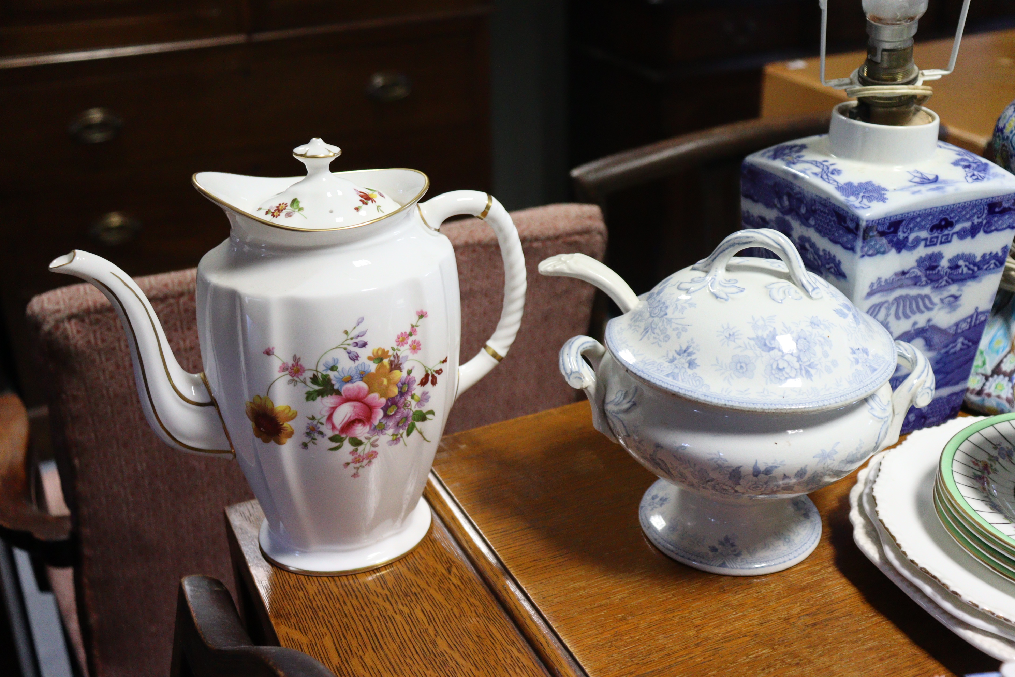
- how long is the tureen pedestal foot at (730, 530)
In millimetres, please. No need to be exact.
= 97
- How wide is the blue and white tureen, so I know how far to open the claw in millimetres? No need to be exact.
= 180
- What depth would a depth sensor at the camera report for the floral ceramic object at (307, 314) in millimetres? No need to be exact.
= 688
